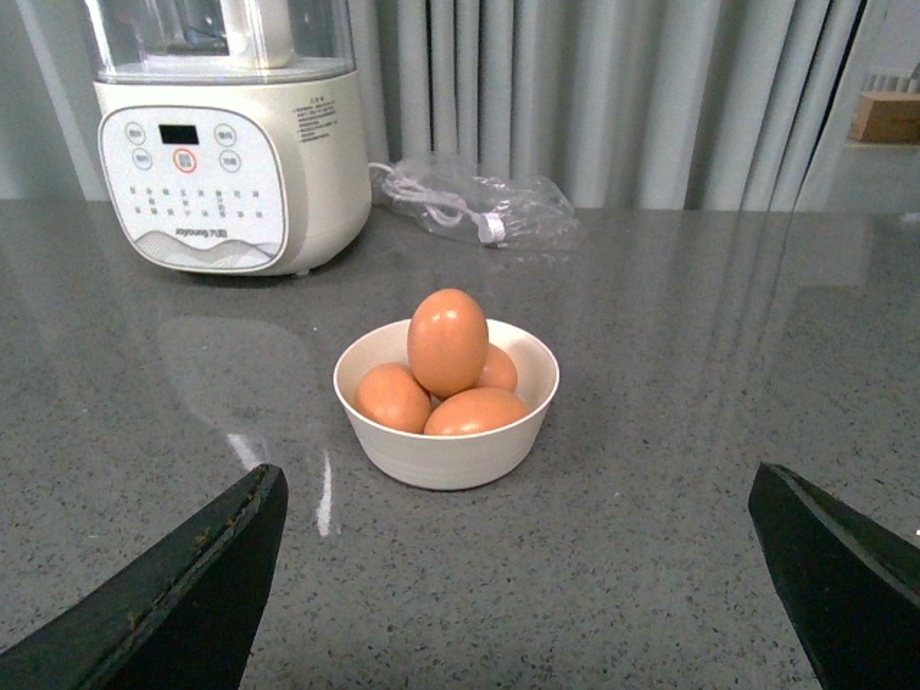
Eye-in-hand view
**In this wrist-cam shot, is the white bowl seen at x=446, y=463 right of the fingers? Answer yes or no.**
no

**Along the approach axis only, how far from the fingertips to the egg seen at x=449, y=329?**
17.8 centimeters

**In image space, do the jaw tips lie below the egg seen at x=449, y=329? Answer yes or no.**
yes

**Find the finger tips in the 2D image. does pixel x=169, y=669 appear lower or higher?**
lower

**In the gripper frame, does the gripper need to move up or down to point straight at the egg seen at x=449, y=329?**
down

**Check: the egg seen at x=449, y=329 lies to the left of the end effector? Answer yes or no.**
yes

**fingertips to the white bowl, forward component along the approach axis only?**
13.3 centimeters

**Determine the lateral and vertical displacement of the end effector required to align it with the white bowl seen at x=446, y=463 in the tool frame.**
left: 1.5 centimeters, down: 11.3 centimeters

